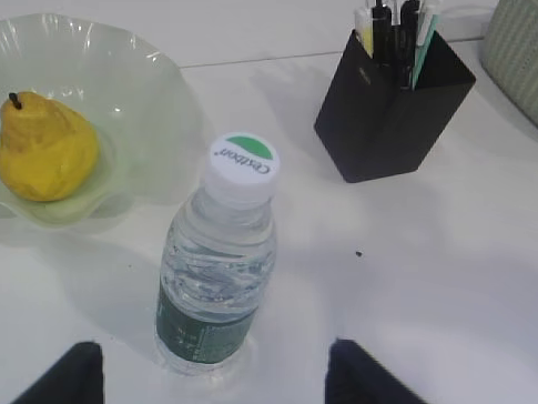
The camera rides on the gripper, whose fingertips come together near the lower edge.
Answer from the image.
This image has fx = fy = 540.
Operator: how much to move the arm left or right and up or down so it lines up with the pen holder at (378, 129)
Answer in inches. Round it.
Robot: right: 5; up: 0
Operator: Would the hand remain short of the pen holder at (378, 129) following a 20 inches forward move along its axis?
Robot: No.
